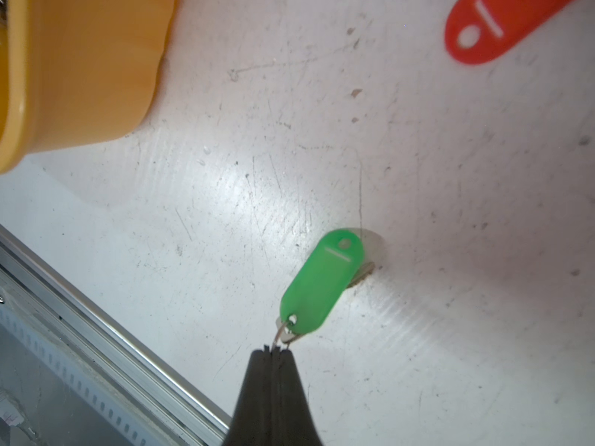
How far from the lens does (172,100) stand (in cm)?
12.6

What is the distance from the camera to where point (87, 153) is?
153 millimetres

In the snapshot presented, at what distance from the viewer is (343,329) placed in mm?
140

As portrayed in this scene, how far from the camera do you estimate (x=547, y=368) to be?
11.8 centimetres

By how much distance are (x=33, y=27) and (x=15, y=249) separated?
25.2 centimetres

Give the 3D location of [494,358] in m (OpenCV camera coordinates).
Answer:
(0.090, 0.058, 0.123)

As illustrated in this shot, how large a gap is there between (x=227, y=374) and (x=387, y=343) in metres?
0.116

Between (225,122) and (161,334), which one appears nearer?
(225,122)

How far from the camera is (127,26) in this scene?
0.295ft

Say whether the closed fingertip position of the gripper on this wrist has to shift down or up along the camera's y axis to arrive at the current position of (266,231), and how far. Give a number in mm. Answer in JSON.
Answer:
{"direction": "up", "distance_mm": 46}

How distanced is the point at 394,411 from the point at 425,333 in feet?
0.176

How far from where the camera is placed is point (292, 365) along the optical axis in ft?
0.269

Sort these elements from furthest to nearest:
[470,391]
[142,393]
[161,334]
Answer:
[142,393] → [161,334] → [470,391]

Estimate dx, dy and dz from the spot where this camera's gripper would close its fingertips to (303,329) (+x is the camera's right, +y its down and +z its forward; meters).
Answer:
(0.010, -0.006, 0.017)

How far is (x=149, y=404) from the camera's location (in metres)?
0.220

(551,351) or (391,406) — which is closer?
(551,351)

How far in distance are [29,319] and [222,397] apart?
22.2cm

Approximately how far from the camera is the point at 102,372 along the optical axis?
0.740 feet

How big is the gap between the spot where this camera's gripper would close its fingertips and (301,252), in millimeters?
53

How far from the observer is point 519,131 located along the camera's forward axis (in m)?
0.096

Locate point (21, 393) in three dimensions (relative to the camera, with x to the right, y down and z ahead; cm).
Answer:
(-36.6, 21.2, 30.0)

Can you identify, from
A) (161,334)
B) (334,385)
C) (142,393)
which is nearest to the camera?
(334,385)

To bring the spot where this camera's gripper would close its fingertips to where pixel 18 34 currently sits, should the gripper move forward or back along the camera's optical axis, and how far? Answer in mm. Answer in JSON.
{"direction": "back", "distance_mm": 32}

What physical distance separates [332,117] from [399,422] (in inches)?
6.31

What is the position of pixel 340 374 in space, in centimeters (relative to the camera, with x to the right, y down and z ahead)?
(2.5, 8.4, 15.0)

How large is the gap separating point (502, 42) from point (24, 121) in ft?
0.501

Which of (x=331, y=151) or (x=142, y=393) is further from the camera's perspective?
(x=142, y=393)
